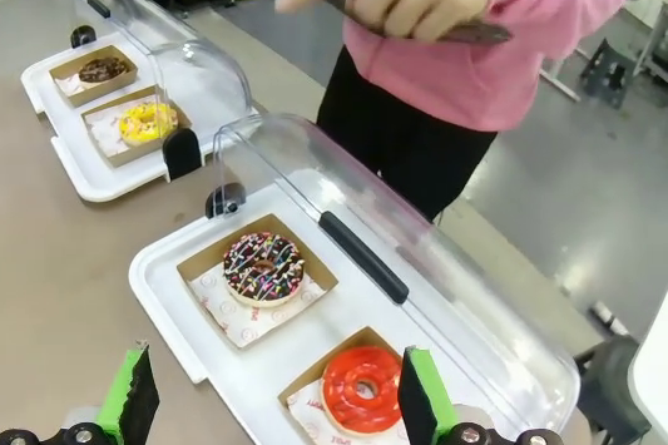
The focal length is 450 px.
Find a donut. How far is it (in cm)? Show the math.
Location: (262, 265)
Opposite edges: (223, 269), (303, 269)
Apparent size = 303 - 223 = 80 px
True size ≈ 9.1 cm
Depth = focal length × true size / apparent size = 450 × 9.1 / 80 = 51.2 cm
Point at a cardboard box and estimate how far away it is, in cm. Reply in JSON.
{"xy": [93, 92], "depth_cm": 74.7}
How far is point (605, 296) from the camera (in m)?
1.614
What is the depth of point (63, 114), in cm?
73.2
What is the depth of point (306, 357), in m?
0.483
